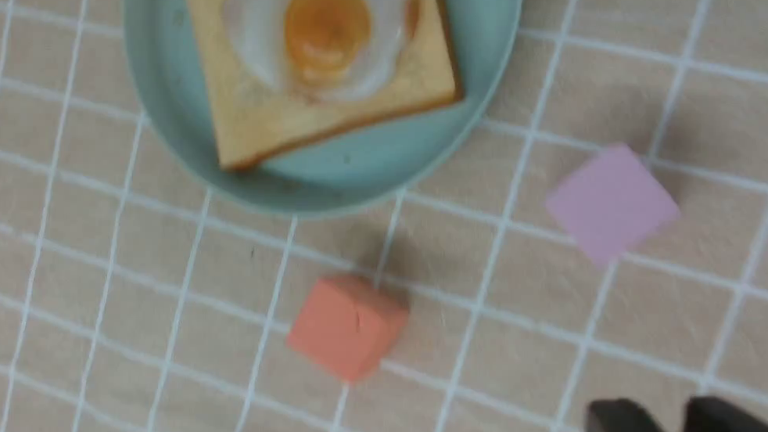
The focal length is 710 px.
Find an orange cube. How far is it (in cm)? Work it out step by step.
Location: (349, 322)
Edge pixels: (305, 299), (388, 351)
Size in the image = sqrt((388 - 305)**2 + (351 - 299)**2) = 98 px
True size ~ 4.4 cm
Distance = focal length * true size / size in the image = 710 * 4.4 / 98 = 31.9 cm
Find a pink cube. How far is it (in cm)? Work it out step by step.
Location: (610, 204)
Edge pixels: (573, 236), (650, 174)
Size in the image = sqrt((650 - 573)**2 + (236 - 174)**2) = 99 px
True size ~ 3.4 cm
Distance = focal length * true size / size in the image = 710 * 3.4 / 99 = 24.4 cm
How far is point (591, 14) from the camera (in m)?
0.290
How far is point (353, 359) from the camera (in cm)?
30.1
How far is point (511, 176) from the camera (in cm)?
30.6
